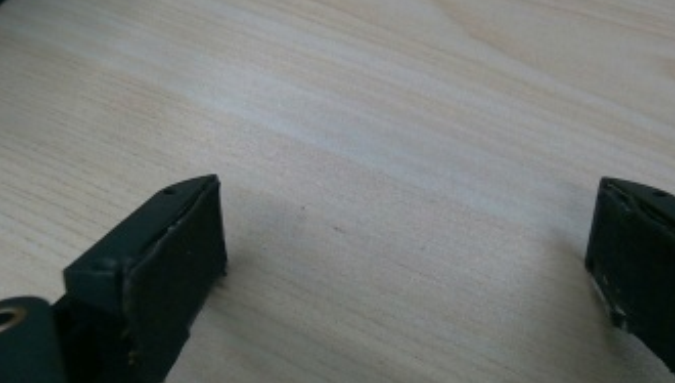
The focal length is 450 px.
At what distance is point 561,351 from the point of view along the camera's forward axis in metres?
0.119

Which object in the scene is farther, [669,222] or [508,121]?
[508,121]

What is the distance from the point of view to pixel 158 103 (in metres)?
0.162

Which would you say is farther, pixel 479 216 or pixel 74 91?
pixel 74 91

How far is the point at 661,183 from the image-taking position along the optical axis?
0.136m

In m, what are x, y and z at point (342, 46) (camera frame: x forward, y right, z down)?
(0.168, 0.002, -0.056)

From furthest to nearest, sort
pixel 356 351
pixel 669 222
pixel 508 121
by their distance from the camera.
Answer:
pixel 508 121 → pixel 356 351 → pixel 669 222

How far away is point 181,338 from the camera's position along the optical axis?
3.26 inches

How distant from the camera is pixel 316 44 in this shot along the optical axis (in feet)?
0.554

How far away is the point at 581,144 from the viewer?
0.144 metres

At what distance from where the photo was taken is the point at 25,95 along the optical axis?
168 millimetres

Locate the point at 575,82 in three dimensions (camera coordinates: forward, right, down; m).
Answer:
(0.154, 0.086, -0.039)

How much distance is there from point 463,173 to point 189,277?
0.304 feet

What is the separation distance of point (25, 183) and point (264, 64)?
3.51 inches

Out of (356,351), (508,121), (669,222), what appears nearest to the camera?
(669,222)

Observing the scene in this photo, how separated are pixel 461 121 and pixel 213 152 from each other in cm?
8.5

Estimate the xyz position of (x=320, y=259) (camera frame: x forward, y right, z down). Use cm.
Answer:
(13.5, -0.5, 2.0)

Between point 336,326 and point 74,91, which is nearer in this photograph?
point 336,326

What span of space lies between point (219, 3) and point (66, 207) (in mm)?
97

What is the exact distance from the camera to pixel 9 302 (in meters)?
0.066

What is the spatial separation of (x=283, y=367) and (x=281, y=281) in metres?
0.023

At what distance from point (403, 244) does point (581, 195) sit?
0.195 ft

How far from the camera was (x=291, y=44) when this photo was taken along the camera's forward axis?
6.68 inches
